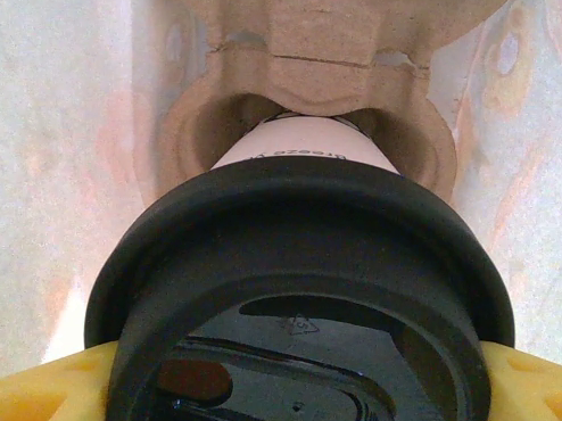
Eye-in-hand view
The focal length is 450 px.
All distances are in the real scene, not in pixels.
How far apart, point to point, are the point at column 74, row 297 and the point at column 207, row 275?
Just about 21.2 centimeters.
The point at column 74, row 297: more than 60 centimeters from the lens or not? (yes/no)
No.
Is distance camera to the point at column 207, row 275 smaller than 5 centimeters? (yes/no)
No.
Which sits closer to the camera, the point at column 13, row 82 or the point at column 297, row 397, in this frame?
The point at column 297, row 397, by the look of it.
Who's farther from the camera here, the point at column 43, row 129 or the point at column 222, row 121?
Probably the point at column 43, row 129.
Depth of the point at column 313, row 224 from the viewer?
7.2 centimeters or so.
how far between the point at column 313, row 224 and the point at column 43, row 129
Around 17.3 centimeters.
